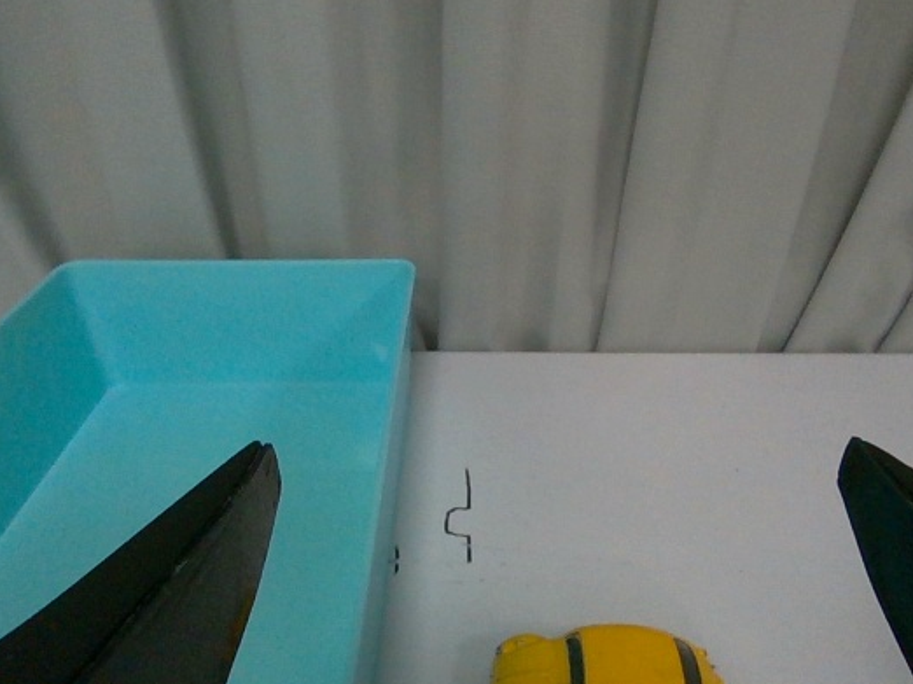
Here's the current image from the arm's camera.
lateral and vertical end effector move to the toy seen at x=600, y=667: right by 41 mm and down by 216 mm
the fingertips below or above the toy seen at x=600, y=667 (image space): above
